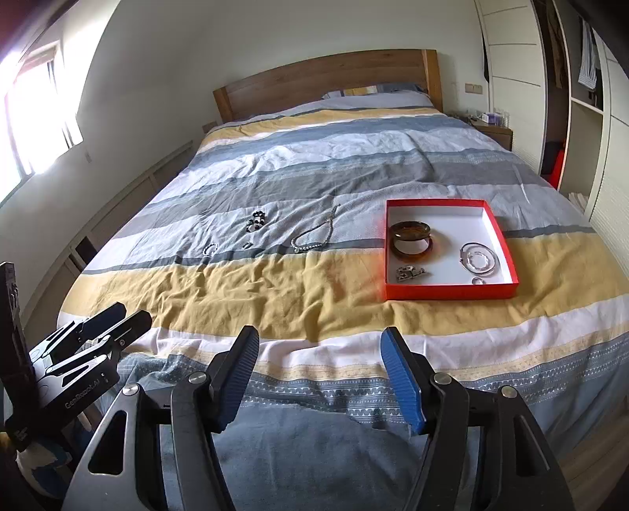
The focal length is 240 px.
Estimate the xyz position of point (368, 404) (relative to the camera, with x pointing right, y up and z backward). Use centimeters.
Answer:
(5.1, -14.3, -22.3)

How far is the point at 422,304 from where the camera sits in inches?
12.40

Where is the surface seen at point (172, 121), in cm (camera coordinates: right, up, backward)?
(-136.1, 135.7, -162.4)

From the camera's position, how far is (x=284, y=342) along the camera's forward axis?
1.025 feet

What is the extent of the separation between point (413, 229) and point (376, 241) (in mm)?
72

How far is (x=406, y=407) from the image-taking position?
0.08m

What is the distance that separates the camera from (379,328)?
307 millimetres

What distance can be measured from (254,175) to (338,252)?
0.56 metres

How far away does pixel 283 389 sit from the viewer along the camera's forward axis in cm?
25.1

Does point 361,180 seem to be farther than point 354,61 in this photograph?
No

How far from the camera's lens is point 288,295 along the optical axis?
1.244 ft

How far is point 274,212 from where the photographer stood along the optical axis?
568mm

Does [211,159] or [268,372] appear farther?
[211,159]

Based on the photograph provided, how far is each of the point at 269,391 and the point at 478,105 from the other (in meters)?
2.37

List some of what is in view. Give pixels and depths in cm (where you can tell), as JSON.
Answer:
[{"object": "silver bangle", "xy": [480, 258]}, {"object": "brooch", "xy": [409, 272], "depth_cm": 36.2}]

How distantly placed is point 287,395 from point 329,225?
344mm

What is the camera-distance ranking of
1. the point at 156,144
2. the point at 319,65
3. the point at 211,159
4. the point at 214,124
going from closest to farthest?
the point at 211,159 < the point at 319,65 < the point at 156,144 < the point at 214,124

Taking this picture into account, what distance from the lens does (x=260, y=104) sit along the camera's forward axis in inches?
64.55
